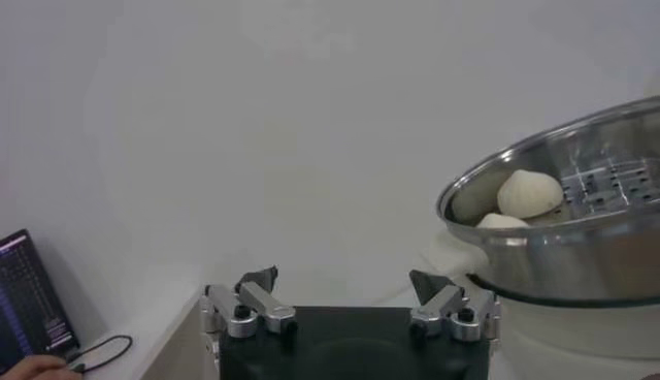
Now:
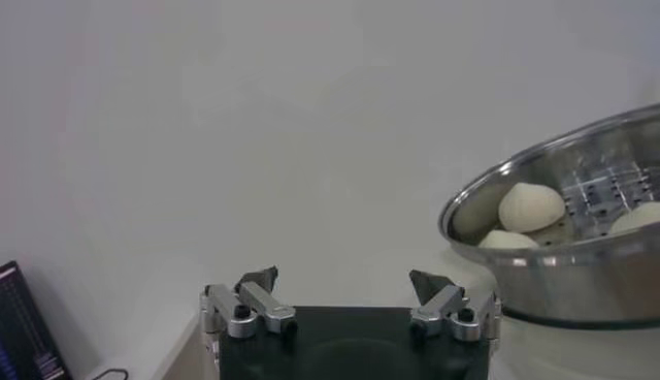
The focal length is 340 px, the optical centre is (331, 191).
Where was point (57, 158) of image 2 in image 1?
[67, 130]
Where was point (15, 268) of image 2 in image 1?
[26, 237]
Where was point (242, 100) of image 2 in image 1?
[250, 80]
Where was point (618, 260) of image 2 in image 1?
[605, 241]
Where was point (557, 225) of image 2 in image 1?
[554, 212]
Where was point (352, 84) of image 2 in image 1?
[359, 67]
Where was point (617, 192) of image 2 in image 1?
[615, 182]
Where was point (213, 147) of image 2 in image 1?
[220, 125]
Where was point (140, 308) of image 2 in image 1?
[145, 279]
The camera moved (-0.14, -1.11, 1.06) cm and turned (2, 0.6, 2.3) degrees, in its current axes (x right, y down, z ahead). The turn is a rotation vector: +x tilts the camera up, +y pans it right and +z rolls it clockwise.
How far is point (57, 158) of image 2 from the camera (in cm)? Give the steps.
In image 1: (67, 130)
Lens distortion: small
Without the rotation = (67, 130) rotated by (-2, -0.6, -2.3) degrees = (61, 152)
Shift in y = 152 − 158 = -6 px, too small to triangulate
Estimated depth ≈ 62.2 cm
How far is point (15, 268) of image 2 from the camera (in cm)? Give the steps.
In image 1: (26, 237)
Lens distortion: small
Without the rotation = (26, 237) rotated by (-2, -0.6, -2.3) degrees = (20, 262)
Shift in y = 262 − 268 = -6 px, too small to triangulate
Estimated depth ≈ 61.9 cm
